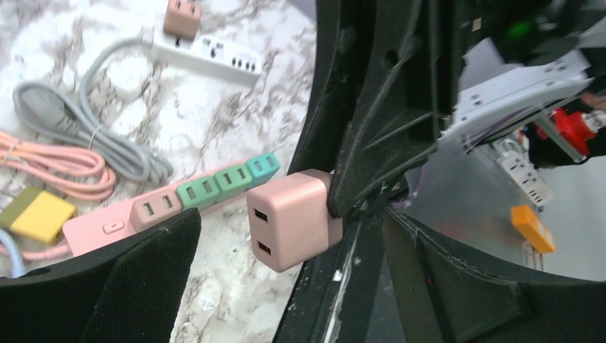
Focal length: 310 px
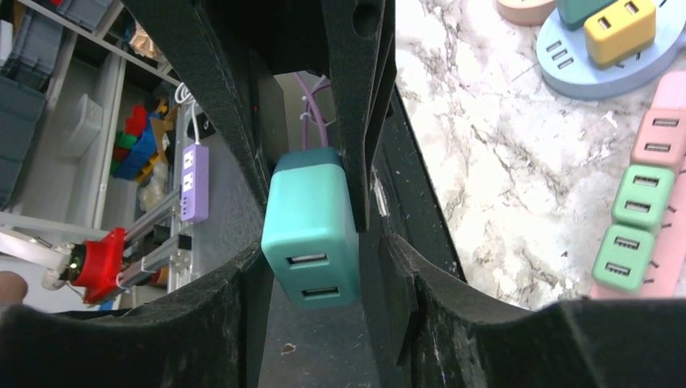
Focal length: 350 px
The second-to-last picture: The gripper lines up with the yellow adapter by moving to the left.
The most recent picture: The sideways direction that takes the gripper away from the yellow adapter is left.
